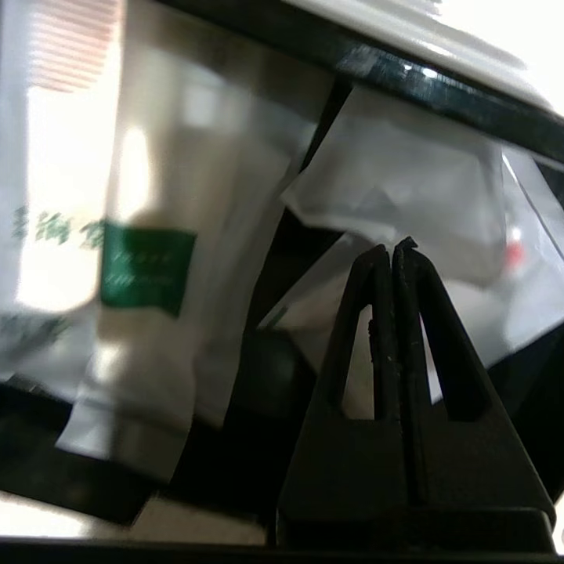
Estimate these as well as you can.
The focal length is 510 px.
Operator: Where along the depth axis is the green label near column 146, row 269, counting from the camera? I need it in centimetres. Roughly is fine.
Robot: 15
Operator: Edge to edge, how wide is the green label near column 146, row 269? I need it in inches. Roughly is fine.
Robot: 1
